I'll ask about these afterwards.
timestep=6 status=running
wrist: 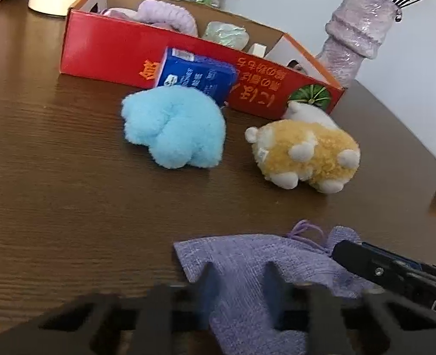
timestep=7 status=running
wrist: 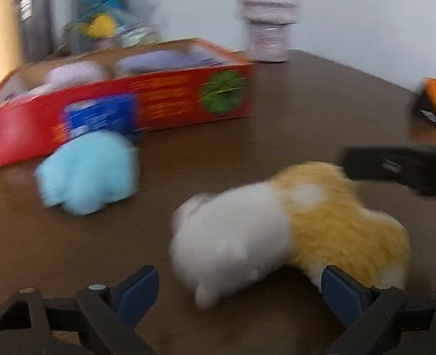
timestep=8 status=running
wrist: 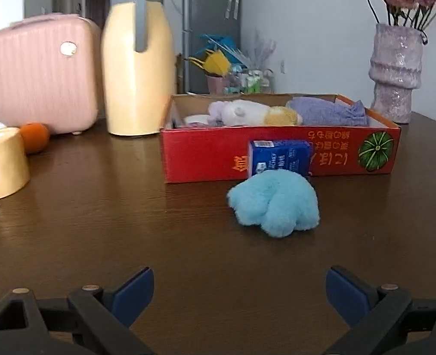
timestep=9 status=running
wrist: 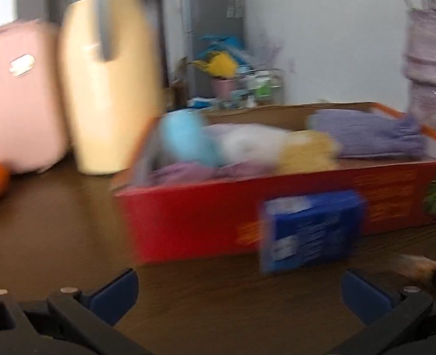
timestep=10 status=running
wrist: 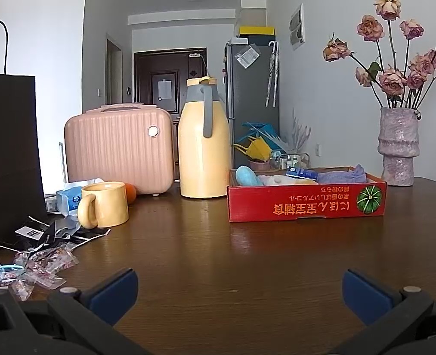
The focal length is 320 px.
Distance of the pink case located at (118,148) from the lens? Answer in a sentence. The z-distance from the camera to the pink case located at (118,148) is 0.807 m.
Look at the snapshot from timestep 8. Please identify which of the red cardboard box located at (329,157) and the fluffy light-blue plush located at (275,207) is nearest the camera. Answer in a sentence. Of the two, the red cardboard box located at (329,157) and the fluffy light-blue plush located at (275,207), the one nearest the camera is the fluffy light-blue plush.
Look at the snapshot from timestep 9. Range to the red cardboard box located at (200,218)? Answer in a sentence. The red cardboard box located at (200,218) lies at roughly 0.233 m from the camera.
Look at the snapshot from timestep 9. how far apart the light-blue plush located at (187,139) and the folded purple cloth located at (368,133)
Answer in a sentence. The estimated distance from the folded purple cloth located at (368,133) to the light-blue plush located at (187,139) is 0.196 m.
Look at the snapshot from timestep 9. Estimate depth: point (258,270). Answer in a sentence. From the lens, point (258,270) is about 0.235 m away.
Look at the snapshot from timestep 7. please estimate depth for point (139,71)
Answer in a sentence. The picture puts point (139,71) at a depth of 0.388 m.
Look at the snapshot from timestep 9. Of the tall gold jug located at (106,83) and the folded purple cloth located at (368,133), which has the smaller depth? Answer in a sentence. Out of the tall gold jug located at (106,83) and the folded purple cloth located at (368,133), closest to the camera is the folded purple cloth.
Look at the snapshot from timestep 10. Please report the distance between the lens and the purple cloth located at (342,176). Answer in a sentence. Relative to the camera, the purple cloth located at (342,176) sits at a depth of 0.686 m.
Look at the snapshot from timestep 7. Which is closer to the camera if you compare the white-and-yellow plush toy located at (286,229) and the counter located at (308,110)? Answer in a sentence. Measured from the camera, the closer of the white-and-yellow plush toy located at (286,229) and the counter located at (308,110) is the white-and-yellow plush toy.
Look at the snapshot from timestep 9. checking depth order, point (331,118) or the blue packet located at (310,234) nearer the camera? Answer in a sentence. Comparing how far point (331,118) and the blue packet located at (310,234) are from the camera, the nearer is the blue packet located at (310,234).
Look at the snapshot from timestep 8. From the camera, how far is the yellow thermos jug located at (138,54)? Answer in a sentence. In camera coordinates, the yellow thermos jug located at (138,54) has a depth of 0.505 m.
